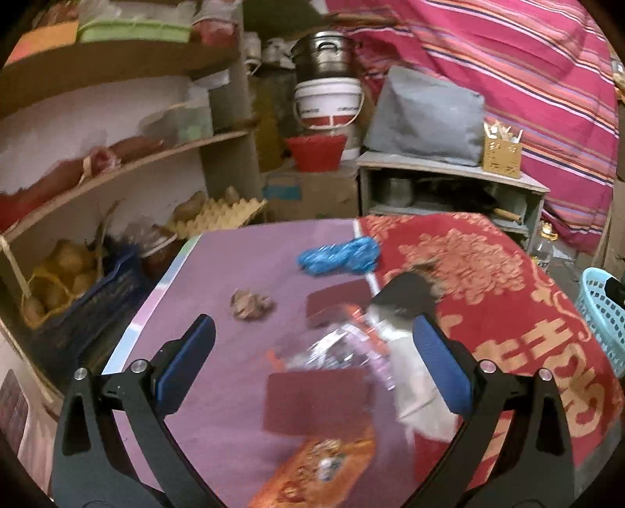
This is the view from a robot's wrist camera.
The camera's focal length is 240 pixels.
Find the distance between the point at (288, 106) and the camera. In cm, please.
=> 101.2 cm.
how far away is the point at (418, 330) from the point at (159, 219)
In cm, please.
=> 84.5 cm.
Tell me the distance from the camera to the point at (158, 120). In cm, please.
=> 50.0 cm.
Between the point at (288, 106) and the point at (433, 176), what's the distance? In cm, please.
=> 73.6 cm.
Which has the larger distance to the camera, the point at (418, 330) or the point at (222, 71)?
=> The point at (222, 71).
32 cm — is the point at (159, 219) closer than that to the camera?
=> No.
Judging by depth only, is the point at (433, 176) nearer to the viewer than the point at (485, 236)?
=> No.
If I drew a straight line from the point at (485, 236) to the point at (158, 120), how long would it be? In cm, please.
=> 86.2 cm.
